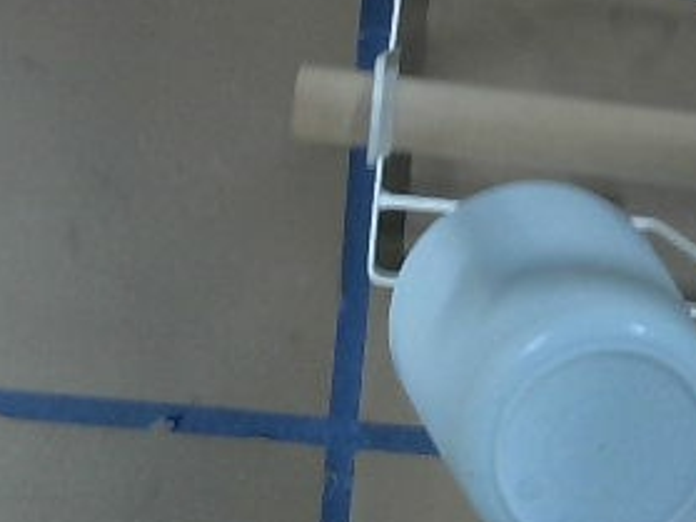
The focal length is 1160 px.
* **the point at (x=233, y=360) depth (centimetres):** 39.6
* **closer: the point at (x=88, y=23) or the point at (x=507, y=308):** point at (x=507, y=308)
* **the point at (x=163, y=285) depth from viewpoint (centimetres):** 39.3
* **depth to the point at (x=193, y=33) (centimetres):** 37.7
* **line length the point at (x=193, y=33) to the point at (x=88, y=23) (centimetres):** 3.3
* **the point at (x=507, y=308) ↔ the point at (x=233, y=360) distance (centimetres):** 17.2
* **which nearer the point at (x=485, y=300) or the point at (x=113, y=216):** point at (x=485, y=300)
